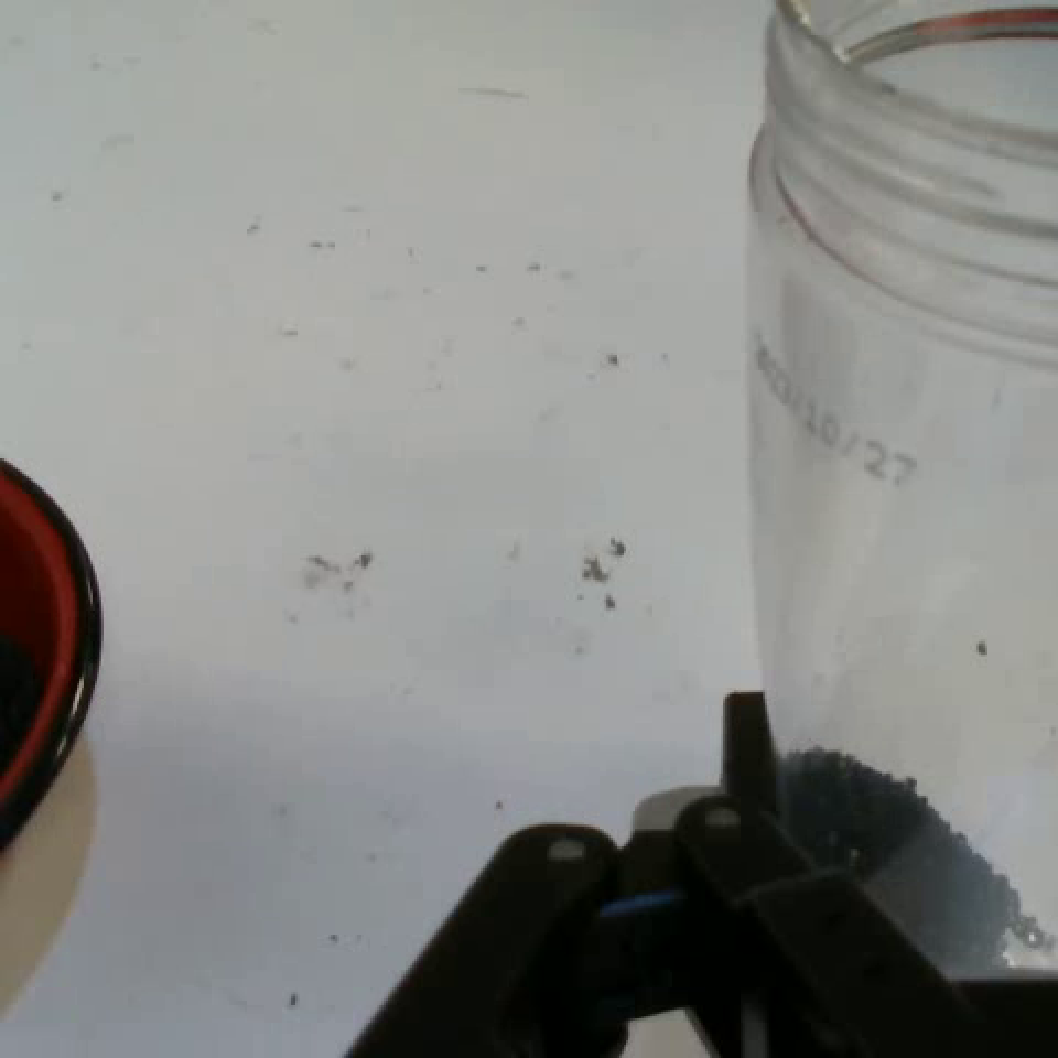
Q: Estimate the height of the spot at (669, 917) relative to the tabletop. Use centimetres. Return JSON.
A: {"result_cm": 15.3}
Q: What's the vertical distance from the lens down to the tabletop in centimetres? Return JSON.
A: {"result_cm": 27.5}
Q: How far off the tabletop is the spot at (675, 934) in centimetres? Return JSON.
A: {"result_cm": 15.1}
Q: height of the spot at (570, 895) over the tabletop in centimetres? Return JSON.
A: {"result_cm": 16.4}
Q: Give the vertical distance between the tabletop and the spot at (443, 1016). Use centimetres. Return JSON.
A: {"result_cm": 17.5}
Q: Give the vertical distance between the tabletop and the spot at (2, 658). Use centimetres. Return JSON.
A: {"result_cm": 2.5}
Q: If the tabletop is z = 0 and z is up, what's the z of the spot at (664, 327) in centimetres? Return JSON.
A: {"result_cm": 0.0}
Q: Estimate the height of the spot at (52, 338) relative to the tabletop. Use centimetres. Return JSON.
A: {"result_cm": 0.0}
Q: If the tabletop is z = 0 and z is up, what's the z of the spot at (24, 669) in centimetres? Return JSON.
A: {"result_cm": 2.9}
